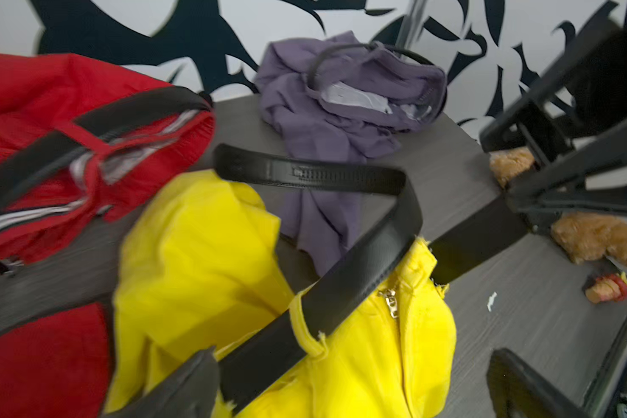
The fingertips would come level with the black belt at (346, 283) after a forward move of ten centimetres.
